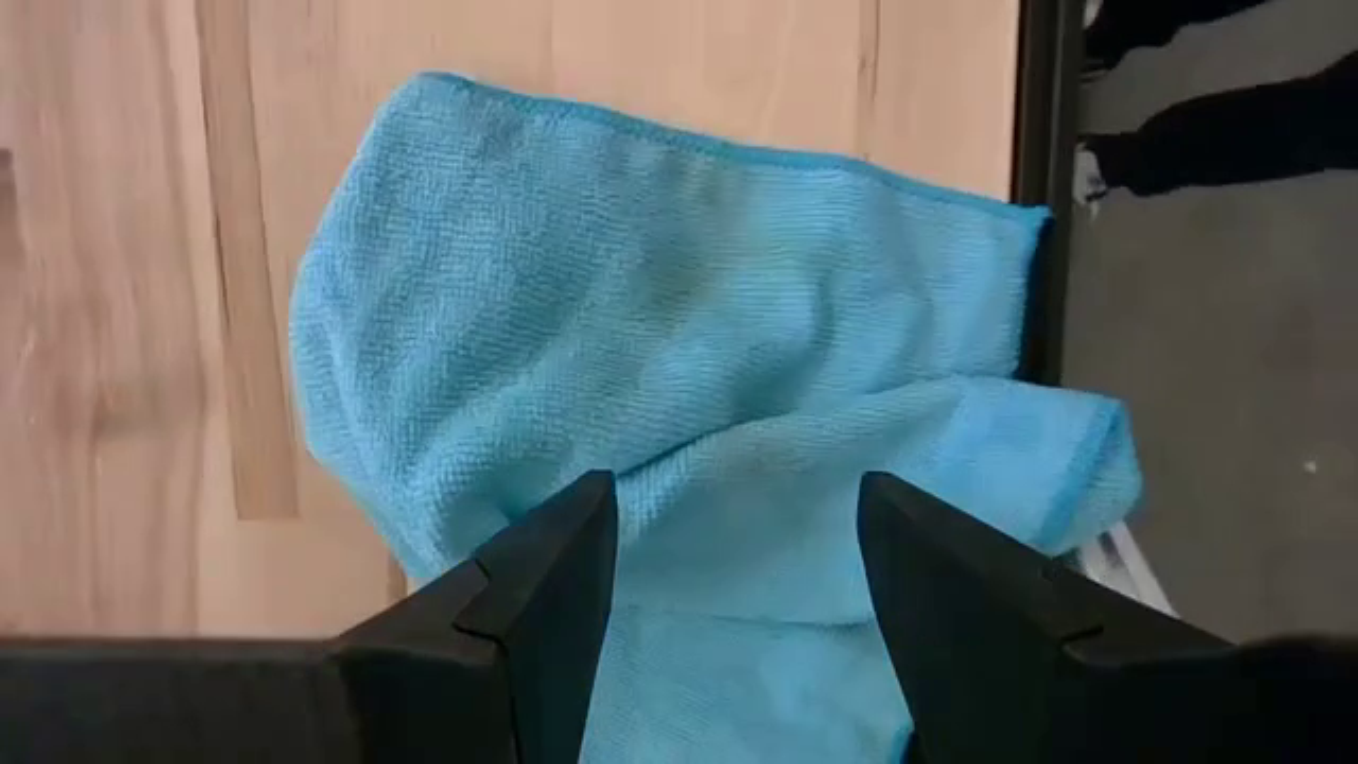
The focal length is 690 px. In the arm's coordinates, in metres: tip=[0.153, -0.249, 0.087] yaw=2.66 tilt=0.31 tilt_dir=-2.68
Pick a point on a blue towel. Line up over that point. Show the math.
Blue towel: pixel (648, 300)
Where the gripper would land: (672, 435)
Offset right in the picture ~ -0.004 m
Offset up in the picture ~ 0.035 m
Picture right, in the arm's axes = (cos(yaw), sin(yaw)) = (cos(2.66), sin(2.66)) = (-0.886, 0.463)
Picture up, in the arm's axes = (-sin(yaw), cos(yaw)) = (-0.463, -0.886)
Move = offset right * picture right + offset up * picture up = -0.004 * (-0.886, 0.463) + 0.035 * (-0.463, -0.886) = (-0.013, -0.033) m
Target = tip + move = (0.153, -0.249) + (-0.013, -0.033) = (0.140, -0.282) m
Distance to move = sqrt((-0.013)**2 + (-0.033)**2) = 0.035 m
Lined up before moving (within 0.02 m)? 0.035 >= 0.02, so no
